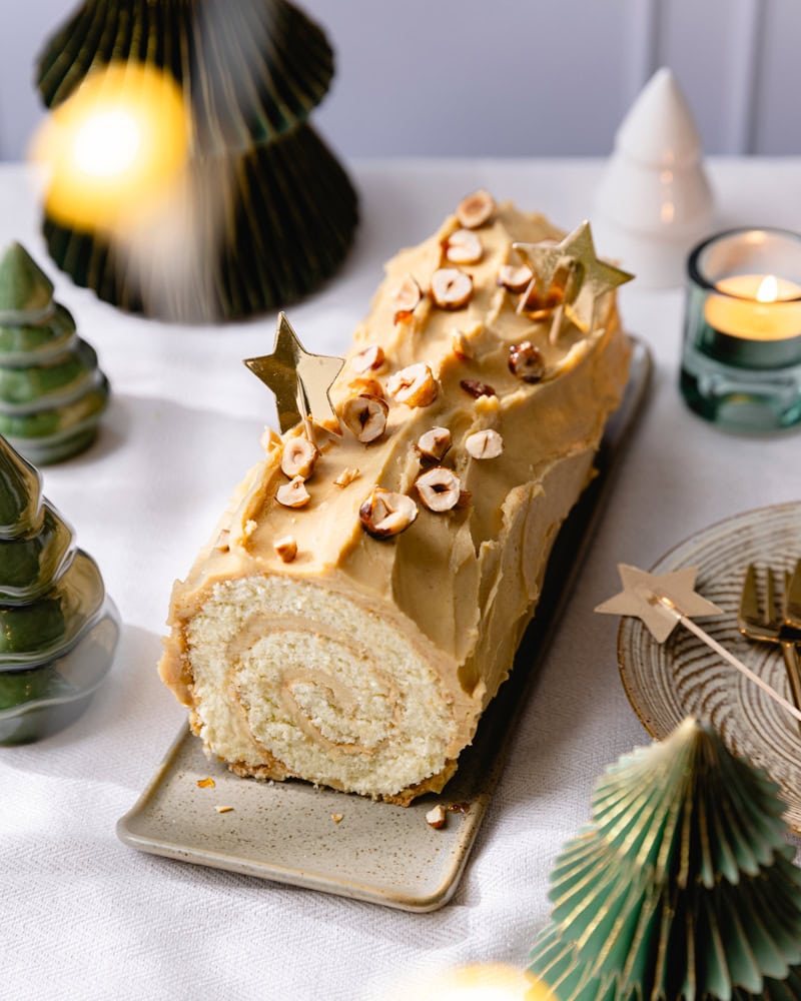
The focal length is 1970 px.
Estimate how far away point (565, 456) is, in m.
0.71
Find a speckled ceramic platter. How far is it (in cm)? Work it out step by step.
Location: (365, 826)
Edges: (249, 874), (650, 365)
Apparent span = sqrt((650 - 249)**2 + (874 - 365)**2) = 648 px
Real span ~ 21.4 cm
Distance = focal length * real span / apparent span = 1970 * 21.4 / 648 = 65.1 cm
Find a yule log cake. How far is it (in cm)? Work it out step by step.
Location: (406, 519)
Edges: (260, 774), (581, 228)
Apparent span = sqrt((581 - 260)**2 + (774 - 228)**2) = 633 px
Real span ~ 21.0 cm
Distance = focal length * real span / apparent span = 1970 * 21.0 / 633 = 65.4 cm
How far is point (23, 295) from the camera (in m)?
0.77
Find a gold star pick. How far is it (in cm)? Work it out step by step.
Location: (659, 599)
Edges: (599, 605), (722, 610)
Apparent span = sqrt((722 - 599)**2 + (610 - 605)**2) = 123 px
Real span ~ 4.3 cm
Distance = focal length * real span / apparent span = 1970 * 4.3 / 123 = 68.9 cm
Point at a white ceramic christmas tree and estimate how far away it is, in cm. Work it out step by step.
Location: (655, 187)
Edges: (647, 285), (663, 67)
Apparent span = sqrt((663 - 647)**2 + (285 - 67)**2) = 219 px
Real span ~ 9.8 cm
Distance = focal length * real span / apparent span = 1970 * 9.8 / 219 = 88.2 cm
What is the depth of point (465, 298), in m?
0.72
